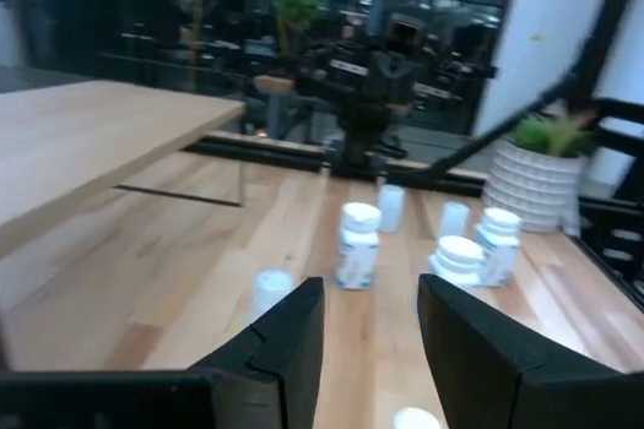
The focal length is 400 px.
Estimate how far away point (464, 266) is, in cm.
35.4
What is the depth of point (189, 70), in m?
3.920
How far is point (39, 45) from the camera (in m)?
3.879
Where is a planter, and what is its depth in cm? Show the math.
Location: (530, 188)
Endpoints: (522, 227), (539, 153)
Span in the image = sqrt((539 - 522)^2 + (227 - 153)^2) = 76 px
True span ≈ 12.0 cm
Distance from the camera = focal length * true span / span in the image = 400 * 12.0 / 76 = 63.2 cm
